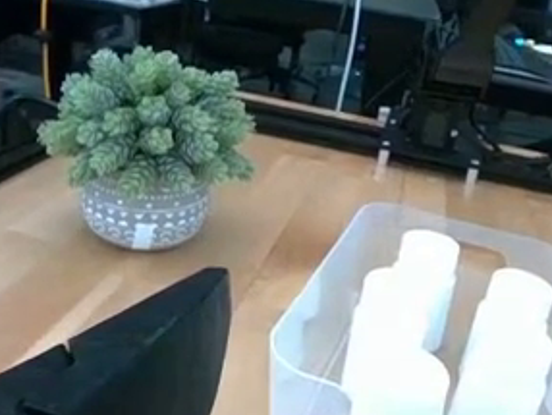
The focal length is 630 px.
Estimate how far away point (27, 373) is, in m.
0.069
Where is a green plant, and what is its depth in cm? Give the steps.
Position in the image: (151, 126)
Endpoints: (53, 121), (251, 121)
Apparent size = 251 − 53 = 198 px
Actual size ≈ 13.6 cm
Depth = focal length × actual size ÷ apparent size = 630 × 13.6 ÷ 198 = 43.3 cm
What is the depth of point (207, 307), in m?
0.097
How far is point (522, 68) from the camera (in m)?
1.180
